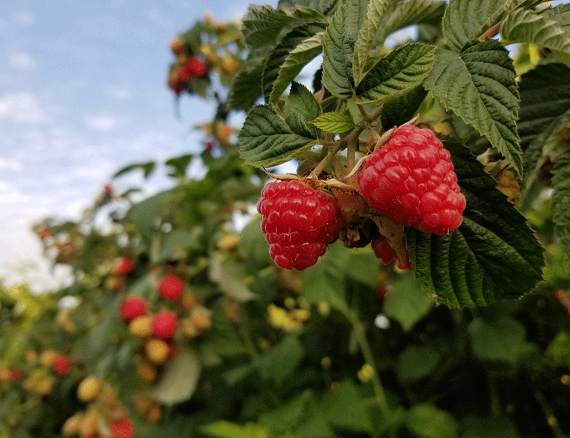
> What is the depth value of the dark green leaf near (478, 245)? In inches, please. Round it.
6 inches
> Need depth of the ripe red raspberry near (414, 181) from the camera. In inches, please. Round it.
6 inches
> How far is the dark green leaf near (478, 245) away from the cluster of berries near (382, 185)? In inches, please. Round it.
1 inch
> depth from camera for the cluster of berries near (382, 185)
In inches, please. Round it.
5 inches
